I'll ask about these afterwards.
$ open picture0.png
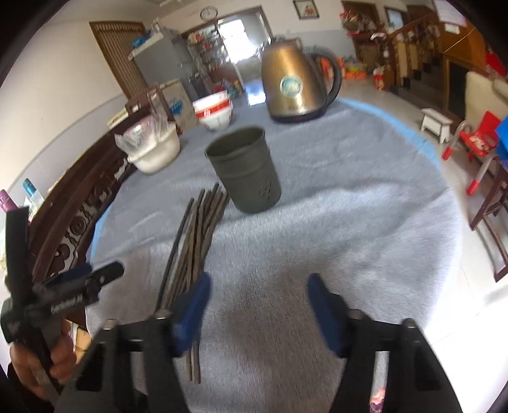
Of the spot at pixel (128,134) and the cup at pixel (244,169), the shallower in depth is the cup at pixel (244,169).
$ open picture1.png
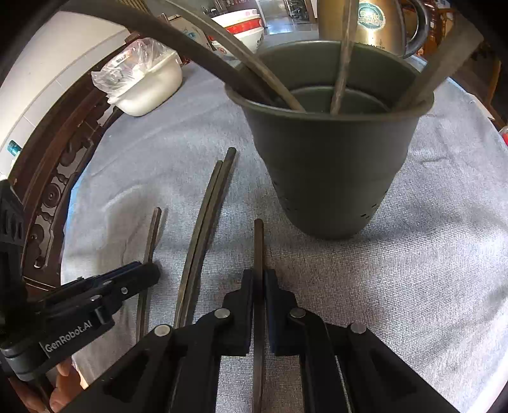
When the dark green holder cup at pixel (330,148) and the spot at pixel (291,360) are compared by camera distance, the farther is the spot at pixel (291,360).
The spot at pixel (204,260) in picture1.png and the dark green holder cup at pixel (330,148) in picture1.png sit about five inches from each other.
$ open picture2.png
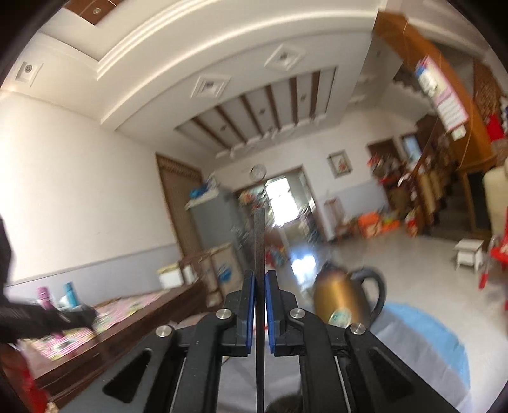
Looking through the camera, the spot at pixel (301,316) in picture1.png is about three inches away.
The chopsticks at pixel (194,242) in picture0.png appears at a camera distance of ten inches.
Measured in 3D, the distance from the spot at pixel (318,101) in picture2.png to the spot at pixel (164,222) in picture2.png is one hundred thirty-four inches.
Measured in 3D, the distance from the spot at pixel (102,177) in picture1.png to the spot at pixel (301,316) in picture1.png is fifteen inches.
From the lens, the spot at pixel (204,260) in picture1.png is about six inches away.
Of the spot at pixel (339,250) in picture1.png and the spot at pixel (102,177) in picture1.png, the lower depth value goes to the spot at pixel (339,250) in picture1.png.
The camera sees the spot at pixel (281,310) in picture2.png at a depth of three inches.
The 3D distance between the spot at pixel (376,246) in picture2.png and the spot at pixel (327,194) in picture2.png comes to seventy-seven inches.
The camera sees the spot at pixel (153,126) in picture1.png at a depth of eleven inches.
